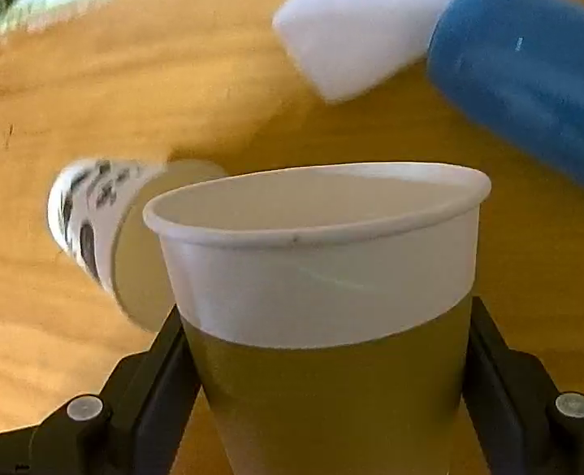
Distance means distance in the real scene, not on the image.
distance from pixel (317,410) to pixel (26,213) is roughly 30 cm
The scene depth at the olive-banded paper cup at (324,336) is 7 cm.
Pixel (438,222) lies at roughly 7 cm from the camera.
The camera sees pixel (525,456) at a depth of 7 cm.
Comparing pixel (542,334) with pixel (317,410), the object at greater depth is pixel (542,334).
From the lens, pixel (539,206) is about 19 cm away.
